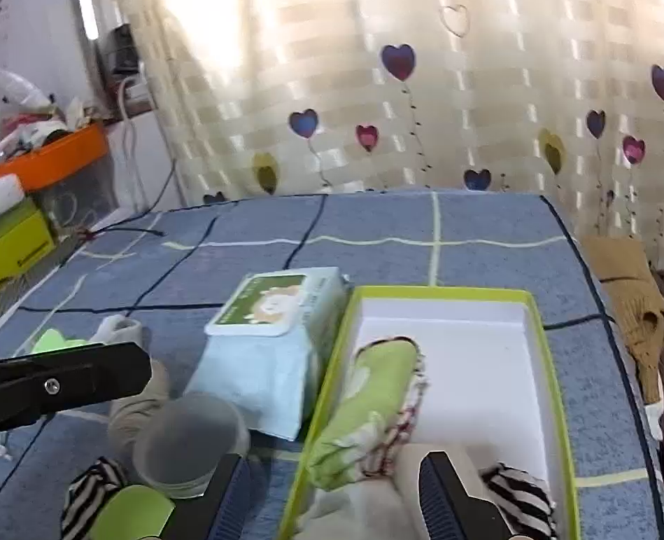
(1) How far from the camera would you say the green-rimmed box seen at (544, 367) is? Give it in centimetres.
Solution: The green-rimmed box seen at (544, 367) sits about 27.6 cm away.
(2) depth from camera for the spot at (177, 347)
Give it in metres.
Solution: 0.393 m from the camera.
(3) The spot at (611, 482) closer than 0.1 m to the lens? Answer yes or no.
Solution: no
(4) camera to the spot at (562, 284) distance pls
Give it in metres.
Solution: Around 0.384 m.
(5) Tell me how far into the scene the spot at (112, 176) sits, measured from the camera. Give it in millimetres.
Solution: 894 mm from the camera.
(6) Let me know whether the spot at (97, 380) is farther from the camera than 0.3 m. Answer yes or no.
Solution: no
